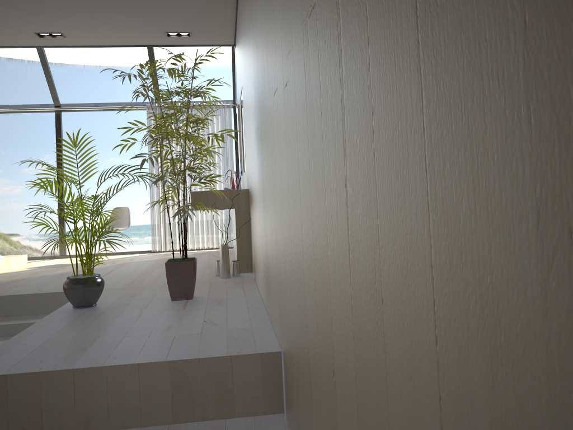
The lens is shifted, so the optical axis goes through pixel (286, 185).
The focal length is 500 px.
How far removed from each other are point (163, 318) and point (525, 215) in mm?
2754

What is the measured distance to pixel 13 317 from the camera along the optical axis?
3906 millimetres

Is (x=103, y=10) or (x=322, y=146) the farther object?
(x=103, y=10)

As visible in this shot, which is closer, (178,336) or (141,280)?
(178,336)

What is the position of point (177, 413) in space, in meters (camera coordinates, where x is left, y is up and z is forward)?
(0.46, -0.95, 2.07)

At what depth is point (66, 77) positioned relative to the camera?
1638cm

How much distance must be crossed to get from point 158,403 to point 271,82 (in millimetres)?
1432

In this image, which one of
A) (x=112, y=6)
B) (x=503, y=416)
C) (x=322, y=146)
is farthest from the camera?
(x=112, y=6)

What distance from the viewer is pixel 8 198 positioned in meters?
15.3

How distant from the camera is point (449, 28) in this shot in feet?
1.55

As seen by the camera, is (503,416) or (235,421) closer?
(503,416)

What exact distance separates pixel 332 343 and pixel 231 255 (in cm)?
520

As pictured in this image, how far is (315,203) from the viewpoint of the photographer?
1205mm

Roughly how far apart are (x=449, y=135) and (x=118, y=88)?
58.4ft

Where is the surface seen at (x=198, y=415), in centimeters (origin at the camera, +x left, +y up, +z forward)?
(37, -97, 208)

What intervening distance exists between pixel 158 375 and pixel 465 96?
1.97 m

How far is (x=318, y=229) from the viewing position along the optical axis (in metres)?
1.19

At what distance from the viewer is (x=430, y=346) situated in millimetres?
548

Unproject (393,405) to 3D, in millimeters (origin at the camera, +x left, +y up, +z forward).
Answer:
(-147, -304, 684)

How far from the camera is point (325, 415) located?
3.91 feet

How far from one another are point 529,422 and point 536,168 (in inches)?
7.5

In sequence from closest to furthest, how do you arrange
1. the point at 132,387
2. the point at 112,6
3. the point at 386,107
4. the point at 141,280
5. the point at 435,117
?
the point at 435,117 < the point at 386,107 < the point at 132,387 < the point at 141,280 < the point at 112,6

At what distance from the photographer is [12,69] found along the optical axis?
51.1ft
